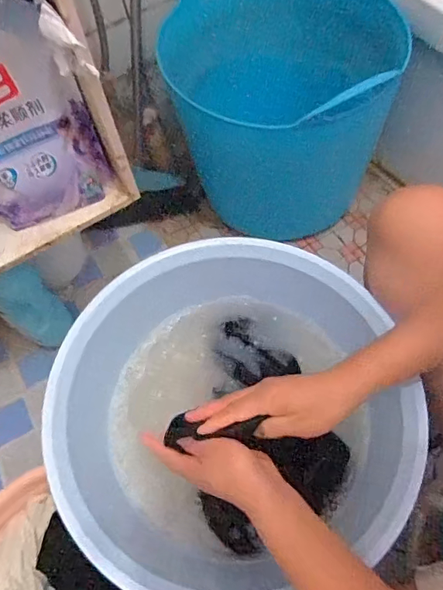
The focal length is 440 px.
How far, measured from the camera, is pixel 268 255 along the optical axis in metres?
0.564

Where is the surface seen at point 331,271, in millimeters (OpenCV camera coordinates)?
(135, -30, 544)

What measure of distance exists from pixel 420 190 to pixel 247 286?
0.245 m

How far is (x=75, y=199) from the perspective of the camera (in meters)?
0.537

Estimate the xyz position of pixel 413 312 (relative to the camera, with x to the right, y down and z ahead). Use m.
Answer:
(0.183, 0.017, 0.421)

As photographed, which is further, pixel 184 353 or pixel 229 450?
pixel 184 353

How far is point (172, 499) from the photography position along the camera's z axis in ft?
1.707

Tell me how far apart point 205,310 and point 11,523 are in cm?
41.0

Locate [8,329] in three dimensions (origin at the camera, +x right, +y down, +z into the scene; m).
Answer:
(-0.409, 0.066, 0.844)

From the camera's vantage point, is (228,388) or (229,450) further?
(228,388)

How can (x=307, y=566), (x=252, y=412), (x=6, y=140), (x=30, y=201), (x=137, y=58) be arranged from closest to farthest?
(x=307, y=566) < (x=252, y=412) < (x=6, y=140) < (x=30, y=201) < (x=137, y=58)

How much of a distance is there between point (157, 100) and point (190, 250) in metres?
0.539

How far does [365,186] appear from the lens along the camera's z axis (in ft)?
3.365

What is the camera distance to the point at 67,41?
35.9 centimetres

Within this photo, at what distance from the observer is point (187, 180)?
3.113 ft

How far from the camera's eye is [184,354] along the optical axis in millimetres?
595

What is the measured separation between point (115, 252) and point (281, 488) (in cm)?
69.3

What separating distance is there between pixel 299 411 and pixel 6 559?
0.490 meters

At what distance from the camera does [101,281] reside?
37.03 inches

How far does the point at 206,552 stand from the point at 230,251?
0.347m

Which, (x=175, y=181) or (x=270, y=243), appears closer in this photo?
(x=270, y=243)

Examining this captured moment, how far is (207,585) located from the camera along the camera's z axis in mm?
450

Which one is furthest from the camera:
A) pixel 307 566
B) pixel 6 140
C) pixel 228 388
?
pixel 228 388
